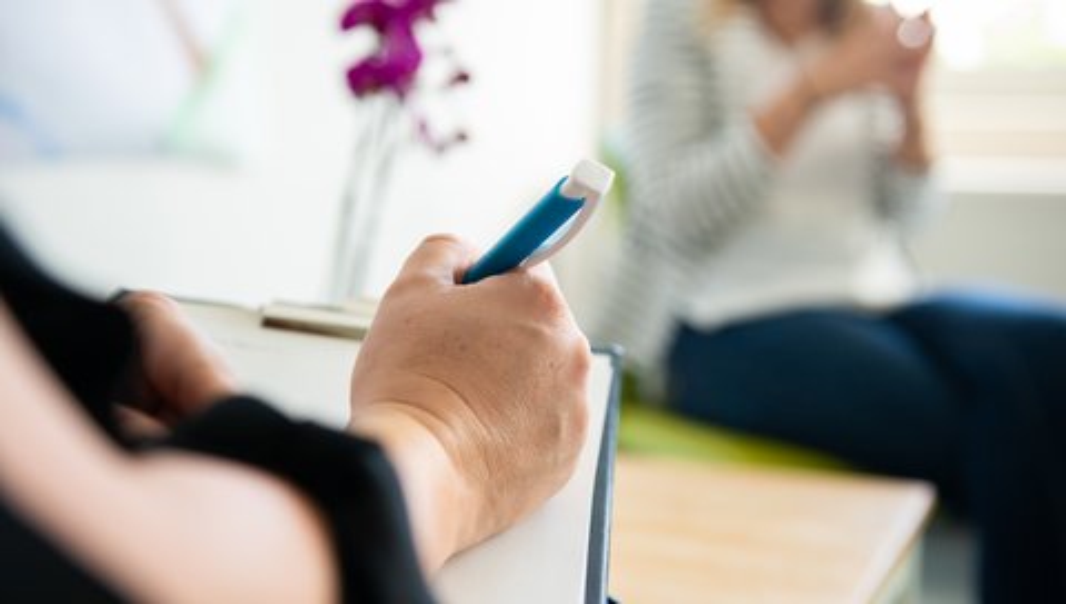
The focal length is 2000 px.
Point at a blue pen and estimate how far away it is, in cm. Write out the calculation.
Location: (547, 223)
Edge pixels: (465, 283), (609, 169)
Size in the image = √((609 − 465)² + (283 − 169)²) = 184 px
Actual size ≈ 6.5 cm
Distance from the camera = focal length × actual size / size in the image = 2000 × 6.5 / 184 = 70.7 cm
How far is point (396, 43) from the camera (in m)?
1.059
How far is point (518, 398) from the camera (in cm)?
71.5
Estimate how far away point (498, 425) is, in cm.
70.8
